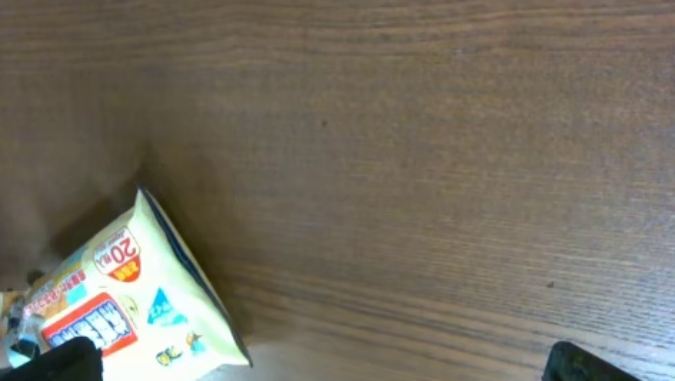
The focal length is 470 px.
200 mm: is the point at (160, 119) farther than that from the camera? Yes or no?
yes
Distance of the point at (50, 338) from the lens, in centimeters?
33.5 cm
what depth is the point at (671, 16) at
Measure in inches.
8.0 in
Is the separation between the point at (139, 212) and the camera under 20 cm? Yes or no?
no
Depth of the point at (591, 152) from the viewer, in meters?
0.223 m
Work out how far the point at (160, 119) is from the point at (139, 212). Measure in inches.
2.5 in
